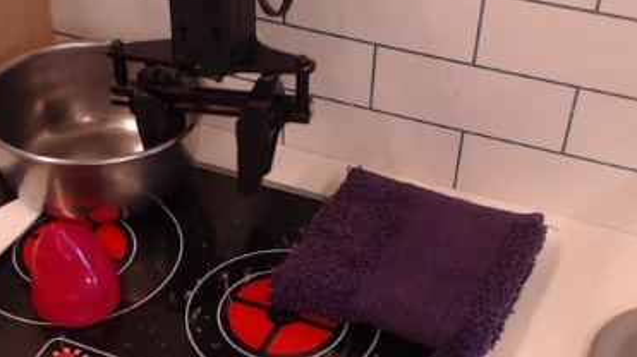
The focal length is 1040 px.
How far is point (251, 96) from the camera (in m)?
0.49
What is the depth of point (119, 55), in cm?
50.6
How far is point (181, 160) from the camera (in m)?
0.55
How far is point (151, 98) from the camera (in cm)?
50.5
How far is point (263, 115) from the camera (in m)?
0.49
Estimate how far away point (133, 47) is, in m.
0.51
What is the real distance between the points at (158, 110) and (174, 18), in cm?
4.7
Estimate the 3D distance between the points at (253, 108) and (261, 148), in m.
0.02
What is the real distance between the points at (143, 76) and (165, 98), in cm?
1.5
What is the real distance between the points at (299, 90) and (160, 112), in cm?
6.9
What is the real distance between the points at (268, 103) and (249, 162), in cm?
3.3
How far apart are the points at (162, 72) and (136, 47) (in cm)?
1.7
